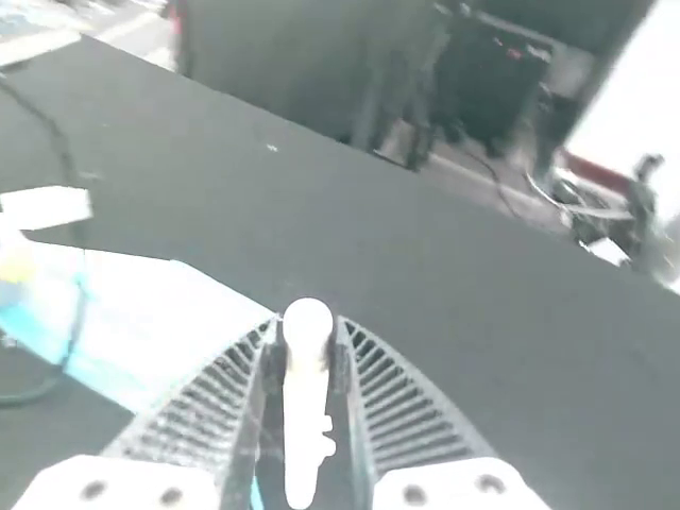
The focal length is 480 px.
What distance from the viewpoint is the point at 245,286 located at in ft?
1.370

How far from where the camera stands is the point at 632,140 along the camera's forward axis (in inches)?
59.95

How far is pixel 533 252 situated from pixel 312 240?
0.225 metres

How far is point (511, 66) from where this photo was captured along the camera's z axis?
5.032 feet

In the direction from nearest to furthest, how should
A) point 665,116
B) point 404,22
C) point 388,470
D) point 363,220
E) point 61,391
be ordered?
1. point 388,470
2. point 61,391
3. point 363,220
4. point 404,22
5. point 665,116

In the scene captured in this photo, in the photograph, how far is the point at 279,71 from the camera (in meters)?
0.877

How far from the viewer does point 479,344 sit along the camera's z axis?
1.351 feet

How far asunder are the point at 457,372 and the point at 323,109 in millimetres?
664

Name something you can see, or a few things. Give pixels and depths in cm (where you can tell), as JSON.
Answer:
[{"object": "pouch", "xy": [138, 319]}, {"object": "white pen-like stick", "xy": [306, 392], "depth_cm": 13.8}]

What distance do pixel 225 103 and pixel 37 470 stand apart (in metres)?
0.422

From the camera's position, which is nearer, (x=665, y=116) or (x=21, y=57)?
(x=21, y=57)

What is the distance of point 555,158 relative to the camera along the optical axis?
5.667 ft

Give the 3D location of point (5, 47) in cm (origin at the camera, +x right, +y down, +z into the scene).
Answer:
(-42.7, -25.9, 58.9)

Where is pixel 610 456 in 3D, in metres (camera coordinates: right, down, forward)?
(0.200, 0.154, 0.368)

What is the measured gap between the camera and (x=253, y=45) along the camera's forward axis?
2.808 feet

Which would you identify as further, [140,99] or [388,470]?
[140,99]

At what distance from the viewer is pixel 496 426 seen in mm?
369
